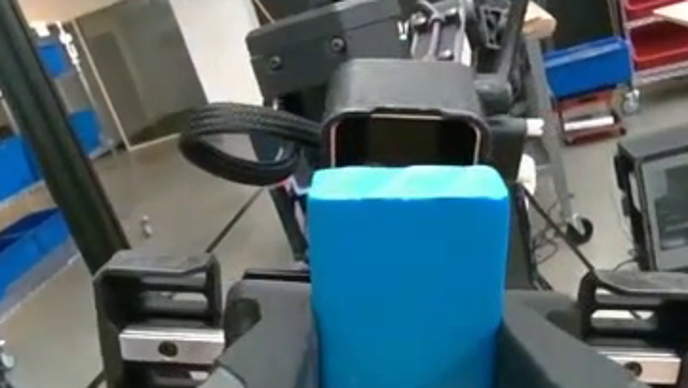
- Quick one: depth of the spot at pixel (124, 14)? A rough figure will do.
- Approx. 203 in.
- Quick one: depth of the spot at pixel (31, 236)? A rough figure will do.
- Approx. 158 in.
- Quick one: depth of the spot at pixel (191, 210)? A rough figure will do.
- Approx. 185 in.
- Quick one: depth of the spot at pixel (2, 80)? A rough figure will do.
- Approx. 20 in.
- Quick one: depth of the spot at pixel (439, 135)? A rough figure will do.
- Approx. 7 in.
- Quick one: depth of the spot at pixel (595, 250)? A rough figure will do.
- Approx. 101 in.
